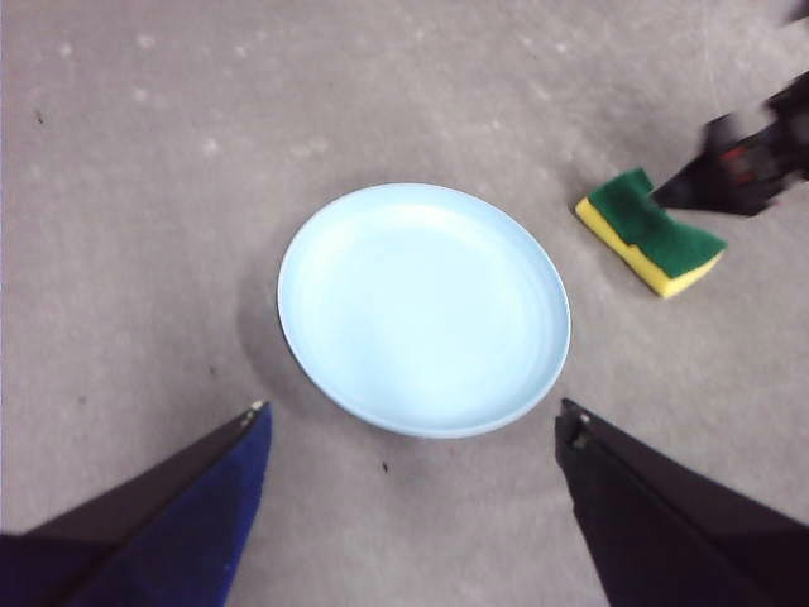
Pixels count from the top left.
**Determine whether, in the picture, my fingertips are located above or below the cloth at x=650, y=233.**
Below.

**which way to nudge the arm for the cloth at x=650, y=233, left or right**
Right.

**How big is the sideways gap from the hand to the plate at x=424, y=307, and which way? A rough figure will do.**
Right 7 millimetres.

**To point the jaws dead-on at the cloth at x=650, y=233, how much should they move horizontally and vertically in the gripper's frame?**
Right 185 millimetres, down 34 millimetres.

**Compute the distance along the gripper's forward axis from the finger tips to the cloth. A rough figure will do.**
328 millimetres.

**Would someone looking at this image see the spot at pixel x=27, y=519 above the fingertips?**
No.

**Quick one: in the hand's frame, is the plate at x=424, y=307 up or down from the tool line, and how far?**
Down 74 millimetres.

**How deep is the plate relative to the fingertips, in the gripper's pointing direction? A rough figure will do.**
267 millimetres.

